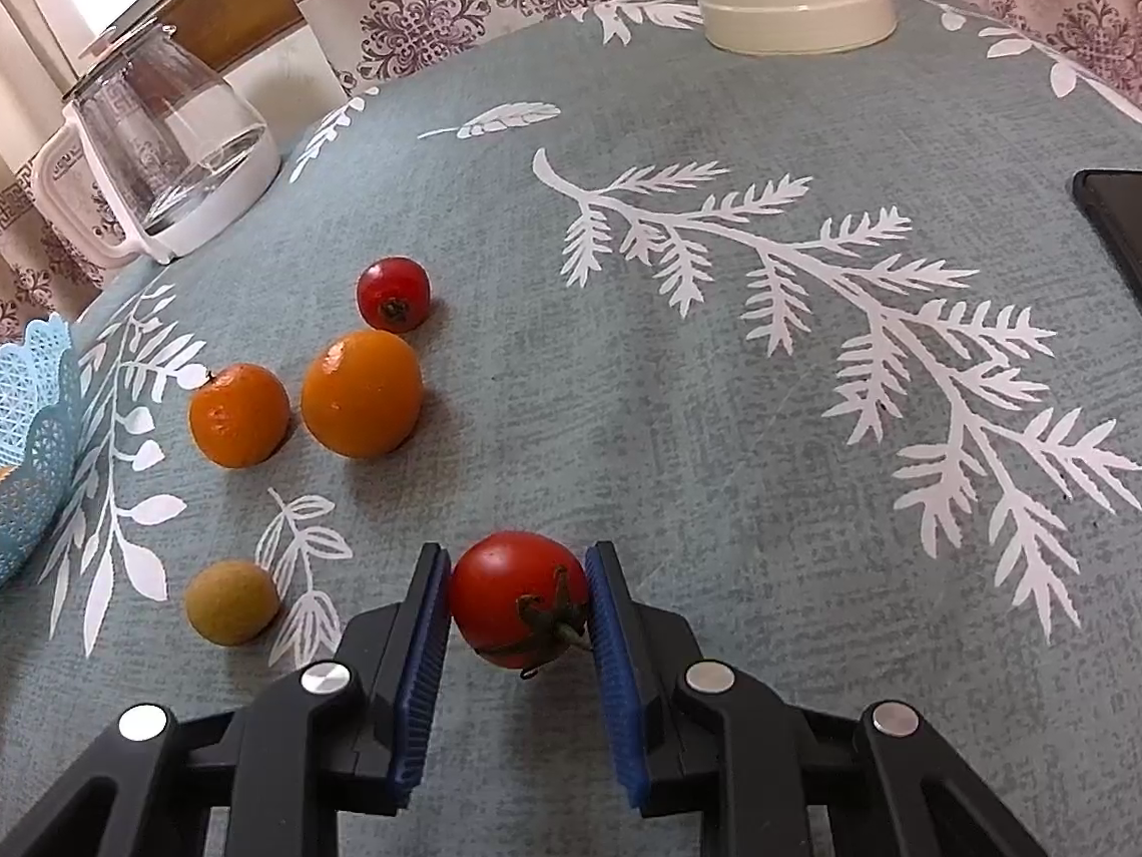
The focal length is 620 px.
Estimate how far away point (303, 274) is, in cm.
30.5
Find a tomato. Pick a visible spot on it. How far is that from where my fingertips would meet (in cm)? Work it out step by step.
Where the fingertips would meet: at (523, 573), depth: about 12.9 cm
Tomato: at (513, 595), depth: about 10.8 cm
Forward = object depth - fingertip depth = 10.8 - 12.9 = -2.1 cm
Right of the fingertips: about -0.2 cm
Down from the fingertips: about -0.2 cm
Total distance = sqrt(forward^2 + right^2 + down^2) = sqrt((-2.1)^2 + (-0.2)^2 + (-0.2)^2) = 2.1 cm
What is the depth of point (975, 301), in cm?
13.7
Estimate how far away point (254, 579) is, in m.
0.16
